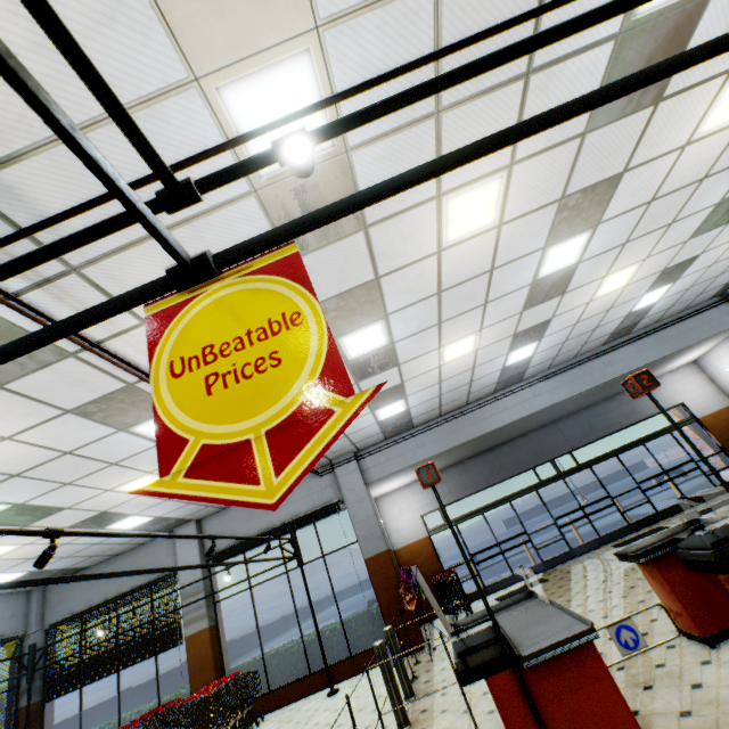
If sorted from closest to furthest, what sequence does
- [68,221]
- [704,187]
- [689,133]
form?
[68,221]
[689,133]
[704,187]

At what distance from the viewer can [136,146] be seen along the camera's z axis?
1234mm

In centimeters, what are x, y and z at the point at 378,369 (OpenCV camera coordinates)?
(27, 10, 703)

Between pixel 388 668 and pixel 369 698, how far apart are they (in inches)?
93.7

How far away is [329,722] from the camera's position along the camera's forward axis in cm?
640

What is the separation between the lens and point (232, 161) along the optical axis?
298cm

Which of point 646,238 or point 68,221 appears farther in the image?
point 646,238

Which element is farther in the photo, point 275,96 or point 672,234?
point 672,234

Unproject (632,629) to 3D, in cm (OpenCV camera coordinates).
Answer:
(239, 236, 325)

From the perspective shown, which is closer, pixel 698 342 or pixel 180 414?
pixel 180 414

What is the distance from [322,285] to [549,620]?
13.6 ft

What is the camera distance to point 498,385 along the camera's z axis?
34.9ft

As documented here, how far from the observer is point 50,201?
275 cm

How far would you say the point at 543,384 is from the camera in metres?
10.9

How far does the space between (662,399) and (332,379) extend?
16.0 meters

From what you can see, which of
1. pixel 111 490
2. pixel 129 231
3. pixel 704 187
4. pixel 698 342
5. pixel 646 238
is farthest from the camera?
pixel 698 342

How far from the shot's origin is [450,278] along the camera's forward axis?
5406 millimetres

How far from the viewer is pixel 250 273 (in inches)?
47.6

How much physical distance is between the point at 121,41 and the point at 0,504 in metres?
7.47

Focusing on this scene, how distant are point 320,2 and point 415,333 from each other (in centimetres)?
454

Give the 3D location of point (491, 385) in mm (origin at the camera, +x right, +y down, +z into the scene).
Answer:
(3623, 601, 10398)

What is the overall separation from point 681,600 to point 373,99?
589 centimetres

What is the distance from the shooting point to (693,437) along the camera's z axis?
559 inches
